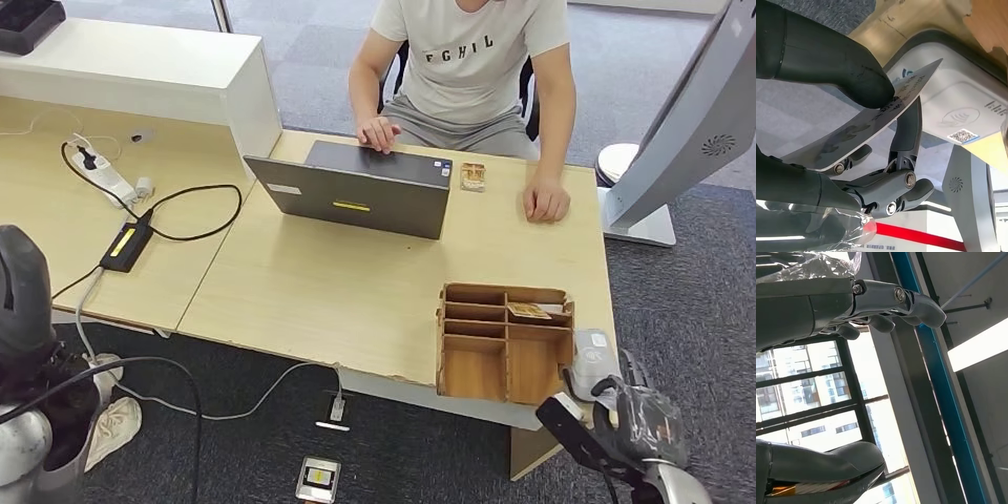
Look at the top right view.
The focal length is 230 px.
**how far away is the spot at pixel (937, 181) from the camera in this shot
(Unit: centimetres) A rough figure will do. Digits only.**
302

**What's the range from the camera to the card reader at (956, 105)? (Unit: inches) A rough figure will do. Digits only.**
7

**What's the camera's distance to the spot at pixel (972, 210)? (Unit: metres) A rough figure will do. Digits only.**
1.16

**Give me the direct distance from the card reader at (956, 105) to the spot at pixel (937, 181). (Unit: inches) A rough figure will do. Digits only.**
119

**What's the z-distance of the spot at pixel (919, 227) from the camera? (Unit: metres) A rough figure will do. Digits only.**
3.10

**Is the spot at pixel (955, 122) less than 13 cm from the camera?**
no

